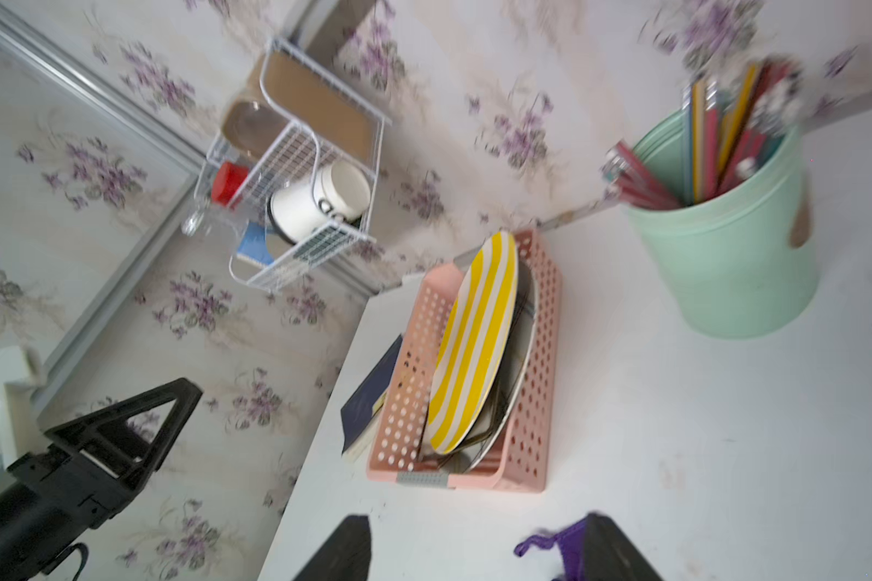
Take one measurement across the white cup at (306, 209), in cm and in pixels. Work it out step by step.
Physical size ≈ 13.6 cm
Opposite edges: (273, 226), (367, 179)
Apparent size = √((367 − 273)² + (226 − 179)²) = 105 px
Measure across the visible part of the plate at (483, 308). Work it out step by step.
Physical size ≈ 24.0 cm
Opposite edges: (441, 453), (505, 232)
Apparent size = √((505 − 441)² + (453 − 232)²) = 230 px
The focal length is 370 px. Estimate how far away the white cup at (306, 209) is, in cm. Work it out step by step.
Depth = focal length × physical size / apparent size = 370 × 13.6 / 105 = 47.9 cm
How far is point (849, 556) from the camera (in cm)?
22.4
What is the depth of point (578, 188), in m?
0.545
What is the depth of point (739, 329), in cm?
30.9
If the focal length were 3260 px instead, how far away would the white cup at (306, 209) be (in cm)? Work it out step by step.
Depth = focal length × physical size / apparent size = 3260 × 13.6 / 105 = 422.2 cm
